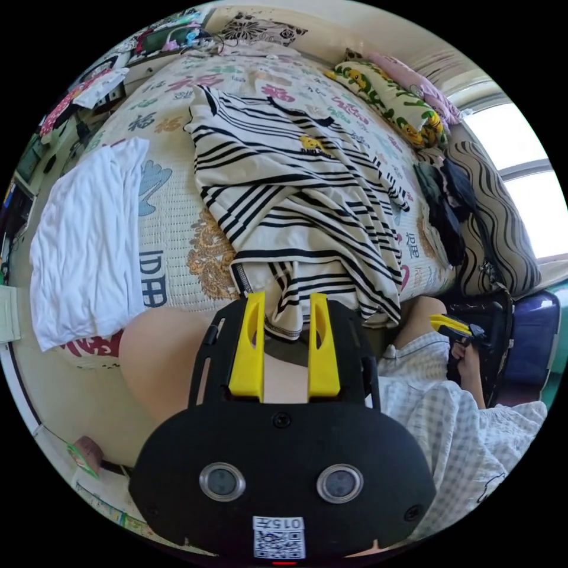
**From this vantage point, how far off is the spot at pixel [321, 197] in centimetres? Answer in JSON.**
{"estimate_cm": 30}

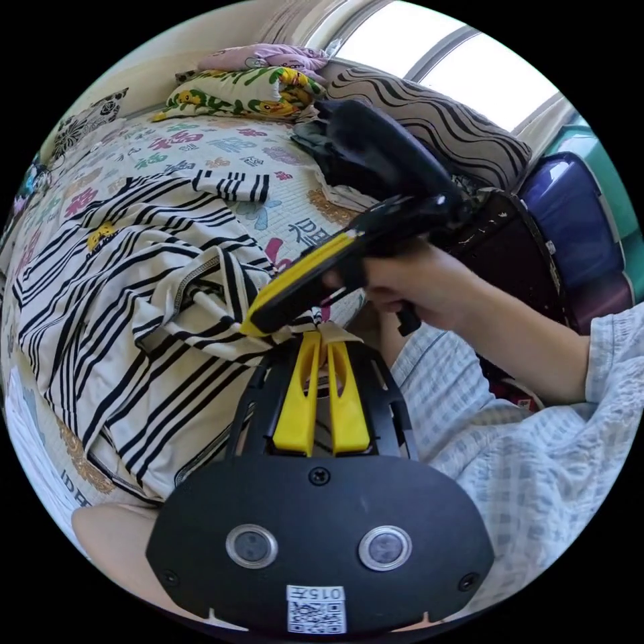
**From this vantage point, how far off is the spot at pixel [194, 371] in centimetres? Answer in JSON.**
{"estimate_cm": 16}

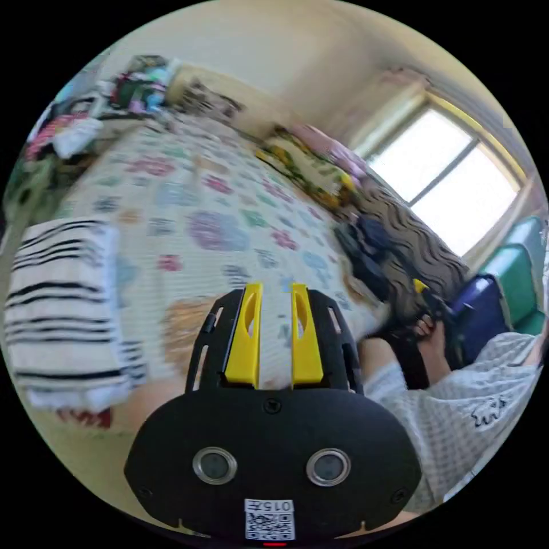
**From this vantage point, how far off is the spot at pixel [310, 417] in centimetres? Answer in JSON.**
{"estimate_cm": 4}

